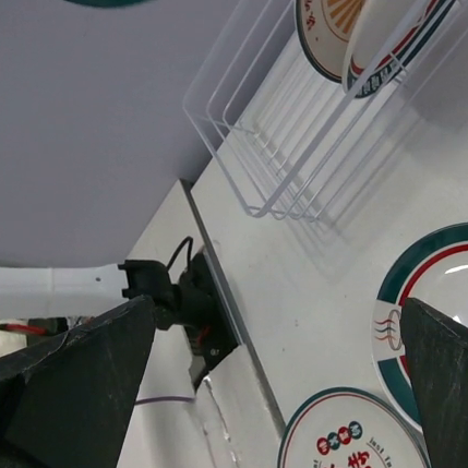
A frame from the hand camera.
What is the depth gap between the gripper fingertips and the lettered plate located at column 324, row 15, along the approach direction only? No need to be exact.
Around 35 cm forward.
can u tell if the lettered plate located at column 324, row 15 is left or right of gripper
I'd say right.
